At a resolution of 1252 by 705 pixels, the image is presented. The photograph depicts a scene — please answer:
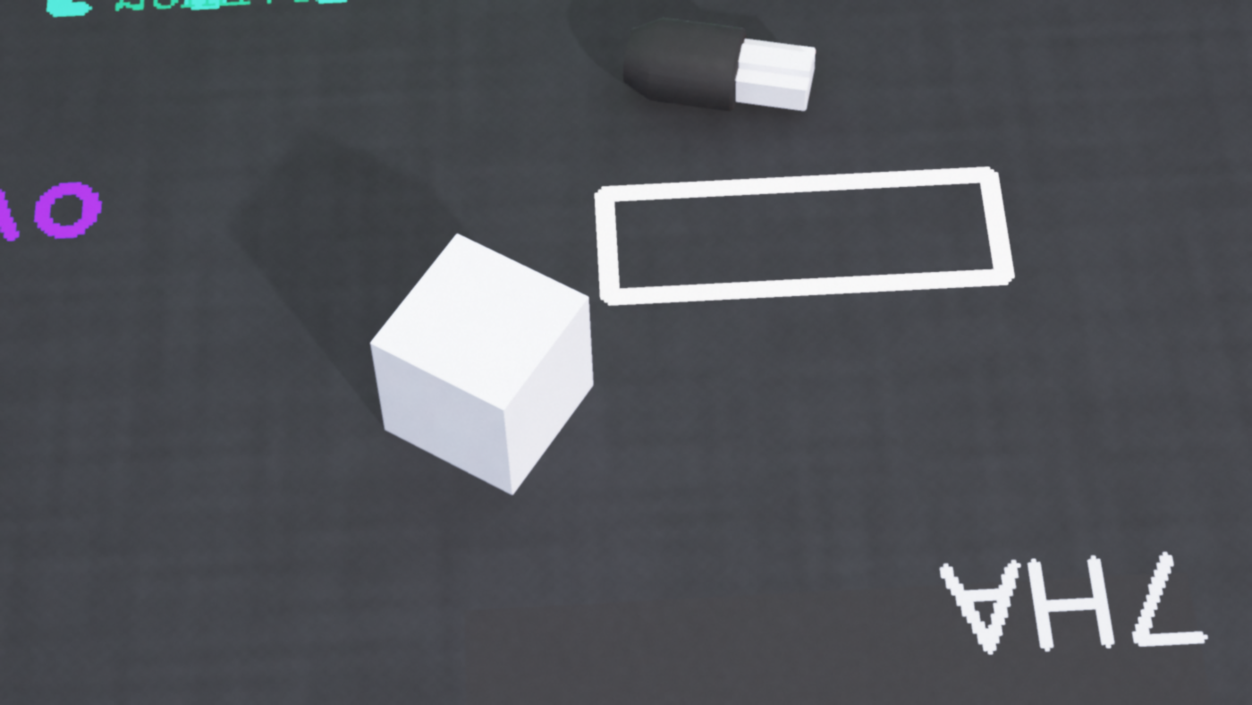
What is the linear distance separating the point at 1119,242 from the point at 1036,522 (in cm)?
6.9

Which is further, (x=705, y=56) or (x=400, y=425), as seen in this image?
(x=705, y=56)

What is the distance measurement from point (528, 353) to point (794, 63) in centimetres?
10.0

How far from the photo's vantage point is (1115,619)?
51.0cm

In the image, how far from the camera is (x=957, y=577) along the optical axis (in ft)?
1.691

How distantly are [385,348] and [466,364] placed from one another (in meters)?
0.016

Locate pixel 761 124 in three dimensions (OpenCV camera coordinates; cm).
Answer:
(2.8, -4.8, 57.8)

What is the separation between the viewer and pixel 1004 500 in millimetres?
525

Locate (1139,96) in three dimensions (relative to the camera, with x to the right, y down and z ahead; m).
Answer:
(0.108, -0.054, 0.581)

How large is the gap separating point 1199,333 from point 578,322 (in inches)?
4.93

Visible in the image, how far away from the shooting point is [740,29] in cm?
57.6

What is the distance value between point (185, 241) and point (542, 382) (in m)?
0.093

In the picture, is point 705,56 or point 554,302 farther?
point 705,56

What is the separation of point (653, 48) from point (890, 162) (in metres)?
0.054

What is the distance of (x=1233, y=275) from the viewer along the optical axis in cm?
55.4

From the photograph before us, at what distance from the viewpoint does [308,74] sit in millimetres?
589

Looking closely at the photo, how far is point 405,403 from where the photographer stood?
52.3 centimetres

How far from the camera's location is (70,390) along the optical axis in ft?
1.783

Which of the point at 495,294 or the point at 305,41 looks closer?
the point at 495,294

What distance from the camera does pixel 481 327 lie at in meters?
0.514

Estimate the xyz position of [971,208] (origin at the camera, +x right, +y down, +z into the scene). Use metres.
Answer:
(0.071, -0.029, 0.565)
